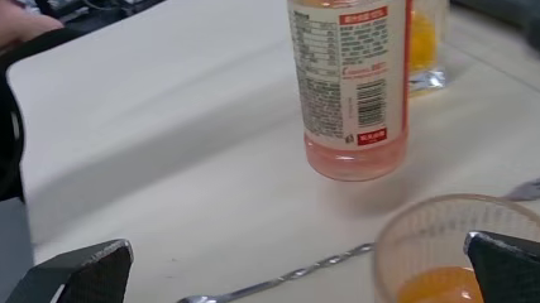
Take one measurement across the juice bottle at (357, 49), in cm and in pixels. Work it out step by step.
Physical size ≈ 6.2 cm
Endpoints: (295, 49), (409, 49)
Size in the image = 409 - 295 = 114 px
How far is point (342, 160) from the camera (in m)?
0.310
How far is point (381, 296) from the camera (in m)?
0.183
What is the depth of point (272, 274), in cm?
30.3
